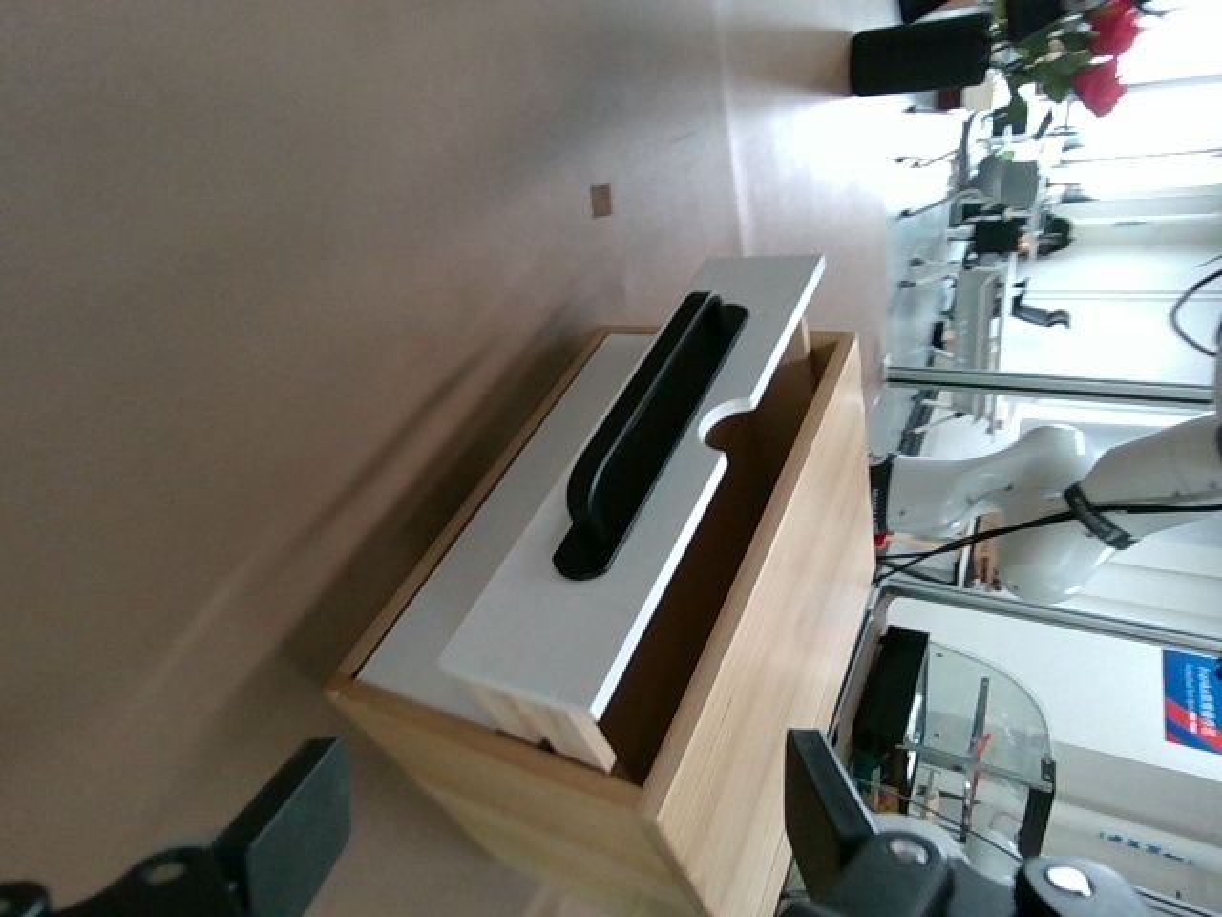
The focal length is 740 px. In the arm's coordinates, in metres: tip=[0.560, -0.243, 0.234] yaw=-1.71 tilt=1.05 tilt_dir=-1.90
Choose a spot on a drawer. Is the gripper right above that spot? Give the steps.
Drawer: at (608, 755)
Going straight down, the gripper lands at: (54, 559)
Offset right in the picture ≈ 0.117 m
Offset up in the picture ≈ -0.099 m
Picture right, in the arm's axes = (cos(yaw), sin(yaw)) = (cos(-1.71), sin(-1.71)) = (-0.139, -0.990)
Picture up, in the arm's axes = (-sin(yaw), cos(yaw)) = (0.990, -0.139)
Move = offset right × picture right + offset up × picture up = 0.117 × (-0.139, -0.990) + (-0.099) × (0.990, -0.139) = (-0.114, -0.102) m
New position = tip + move = (0.560, -0.243) + (-0.114, -0.102) = (0.446, -0.345) m
Length of the move = √((-0.114)² + (-0.102)²) = 0.153 m
Lined up (within 0.02 m)? 0.153 ≥ 0.02, so no
